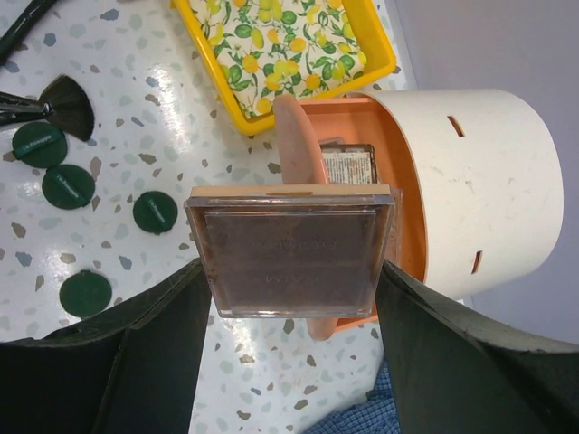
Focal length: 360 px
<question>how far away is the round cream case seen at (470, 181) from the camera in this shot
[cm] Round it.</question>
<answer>28 cm</answer>
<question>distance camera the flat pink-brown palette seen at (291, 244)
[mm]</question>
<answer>124 mm</answer>
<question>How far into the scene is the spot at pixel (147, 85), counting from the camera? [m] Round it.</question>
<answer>0.44 m</answer>
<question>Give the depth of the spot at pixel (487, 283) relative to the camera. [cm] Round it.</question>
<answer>33 cm</answer>
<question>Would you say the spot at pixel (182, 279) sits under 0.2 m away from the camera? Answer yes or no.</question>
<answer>Yes</answer>
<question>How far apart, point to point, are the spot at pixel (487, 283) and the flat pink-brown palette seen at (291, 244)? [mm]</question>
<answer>278 mm</answer>
